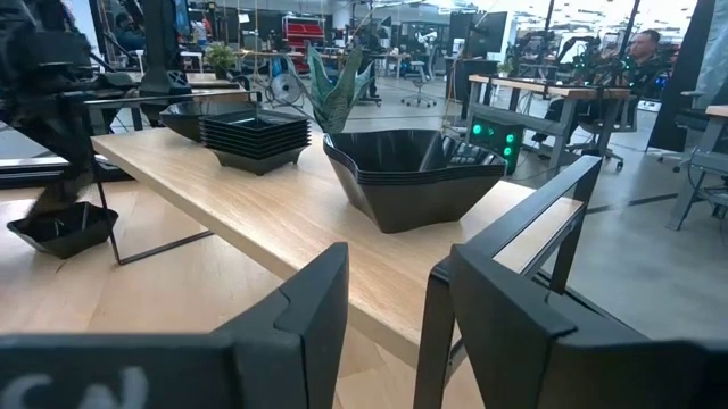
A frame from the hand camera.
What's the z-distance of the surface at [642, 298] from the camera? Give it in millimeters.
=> 1784 mm
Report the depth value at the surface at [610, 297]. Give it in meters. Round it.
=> 1.78 m
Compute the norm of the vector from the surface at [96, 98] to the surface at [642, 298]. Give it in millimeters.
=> 2235 mm
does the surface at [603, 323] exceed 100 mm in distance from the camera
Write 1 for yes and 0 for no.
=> 0
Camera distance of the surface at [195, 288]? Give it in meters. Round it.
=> 0.37 m
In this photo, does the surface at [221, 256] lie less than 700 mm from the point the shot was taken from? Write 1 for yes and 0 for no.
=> 1
